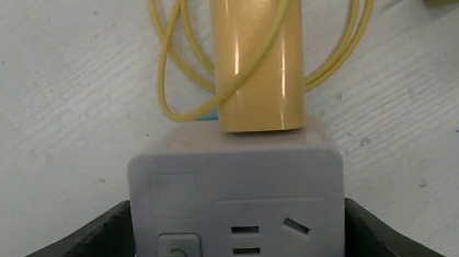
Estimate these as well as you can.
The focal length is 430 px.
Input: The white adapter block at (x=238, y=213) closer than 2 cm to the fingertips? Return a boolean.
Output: False
